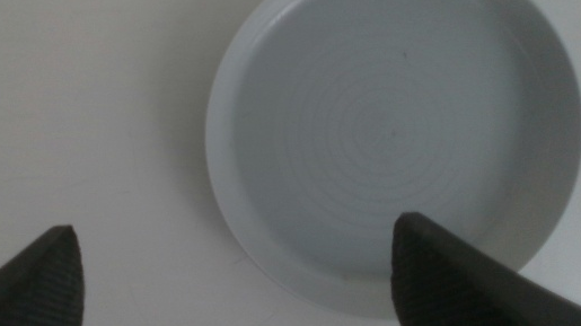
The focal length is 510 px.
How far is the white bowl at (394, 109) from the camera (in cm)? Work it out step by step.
Actual size ≈ 19.2 cm
Edge pixels: (216, 194), (567, 58)
Apparent size = √((567 - 216)² + (194 - 58)²) = 376 px
Distance = focal length × actual size / apparent size = 510 × 19.2 / 376 = 26.0 cm
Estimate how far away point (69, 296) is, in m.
0.109
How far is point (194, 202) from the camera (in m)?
0.268
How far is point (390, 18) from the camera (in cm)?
26.7
